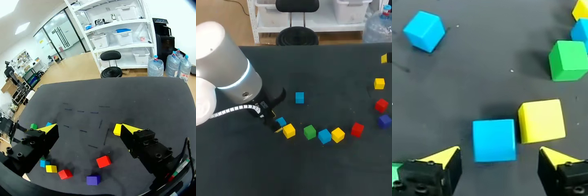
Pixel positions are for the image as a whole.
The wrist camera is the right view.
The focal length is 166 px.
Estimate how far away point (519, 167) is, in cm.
13.1
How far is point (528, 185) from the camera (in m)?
0.125
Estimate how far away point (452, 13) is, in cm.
18.9
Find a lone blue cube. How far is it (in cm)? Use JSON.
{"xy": [425, 31], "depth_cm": 14.5}
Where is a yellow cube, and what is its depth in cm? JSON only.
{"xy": [541, 119], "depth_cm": 11.7}
